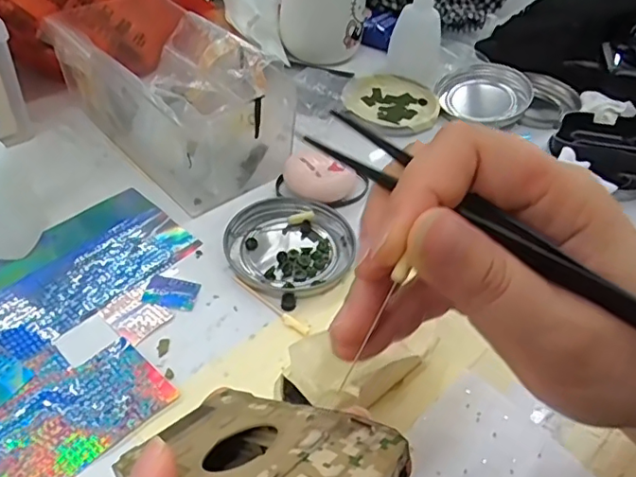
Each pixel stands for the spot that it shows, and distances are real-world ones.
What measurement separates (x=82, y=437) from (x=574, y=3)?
0.566m

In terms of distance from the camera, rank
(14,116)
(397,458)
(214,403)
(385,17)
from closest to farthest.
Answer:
1. (397,458)
2. (214,403)
3. (14,116)
4. (385,17)

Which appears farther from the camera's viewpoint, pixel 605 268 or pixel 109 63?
pixel 109 63

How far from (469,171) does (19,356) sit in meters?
0.244

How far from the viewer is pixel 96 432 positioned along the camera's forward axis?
25.7 centimetres

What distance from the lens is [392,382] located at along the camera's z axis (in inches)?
11.02

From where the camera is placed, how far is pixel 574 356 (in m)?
0.152

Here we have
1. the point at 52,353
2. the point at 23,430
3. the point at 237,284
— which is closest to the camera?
the point at 23,430

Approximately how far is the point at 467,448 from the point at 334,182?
0.596 ft

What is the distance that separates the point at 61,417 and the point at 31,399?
19 mm

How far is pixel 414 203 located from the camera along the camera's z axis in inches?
5.85

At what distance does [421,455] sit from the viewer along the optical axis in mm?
262

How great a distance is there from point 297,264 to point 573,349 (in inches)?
8.00

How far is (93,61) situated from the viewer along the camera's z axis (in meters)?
0.359

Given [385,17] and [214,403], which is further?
[385,17]

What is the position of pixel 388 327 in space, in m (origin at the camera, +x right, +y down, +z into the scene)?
(0.023, 0.030, 0.185)

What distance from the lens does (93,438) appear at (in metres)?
0.255

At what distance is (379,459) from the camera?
144mm

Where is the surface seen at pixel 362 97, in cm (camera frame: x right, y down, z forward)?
(3.8, -12.3, 48.3)

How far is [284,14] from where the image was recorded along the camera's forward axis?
0.507 metres

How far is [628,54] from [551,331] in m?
0.437

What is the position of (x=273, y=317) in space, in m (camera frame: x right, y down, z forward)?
(-0.024, 0.044, 0.310)

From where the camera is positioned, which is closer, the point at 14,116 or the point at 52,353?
the point at 52,353
